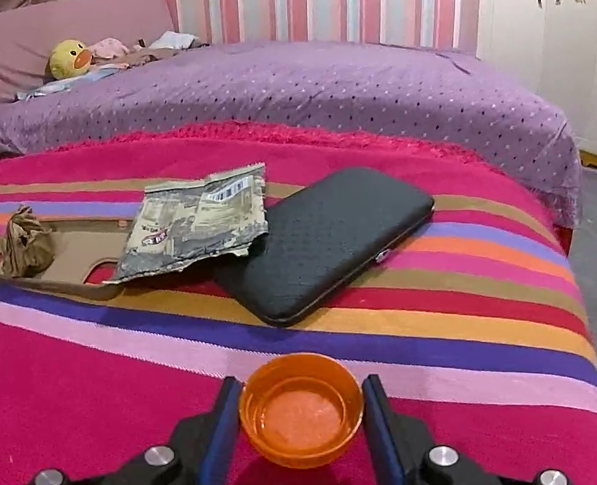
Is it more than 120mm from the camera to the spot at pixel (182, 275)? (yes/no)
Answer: yes
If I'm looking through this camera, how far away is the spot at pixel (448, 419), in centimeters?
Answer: That's 13.6cm.
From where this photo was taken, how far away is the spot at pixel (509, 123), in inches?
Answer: That's 30.1in.
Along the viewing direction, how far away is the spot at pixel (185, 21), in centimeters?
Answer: 261.2cm from the camera.
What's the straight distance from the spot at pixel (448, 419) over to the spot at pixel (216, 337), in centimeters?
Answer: About 11.6cm.
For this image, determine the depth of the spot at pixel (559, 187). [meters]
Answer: Maybe 0.772m.
